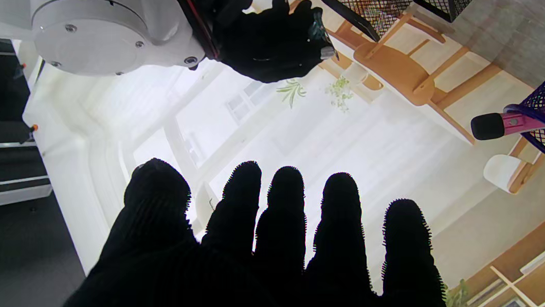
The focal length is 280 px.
**Question:** Who's farther from the camera here, point <306, 104> or the pink pen located at <513, 122>?
[A] the pink pen located at <513, 122>
[B] point <306, 104>
**Answer:** B

**Question:** Does point <26, 286> sit beyond the 100 cm mark from the camera?
[A] Yes
[B] No
**Answer:** A

**Question:** Which of these two is further from the camera: point <510, 86>, point <383, 28>?
[A] point <510, 86>
[B] point <383, 28>
**Answer:** A

**Question:** Out of point <25, 29> and point <492, 305>, which one is the farther away?
[A] point <25, 29>
[B] point <492, 305>
**Answer:** B

**Question:** the depth at point <191, 121>?
[A] 41.3 cm
[B] 73.6 cm
**Answer:** B

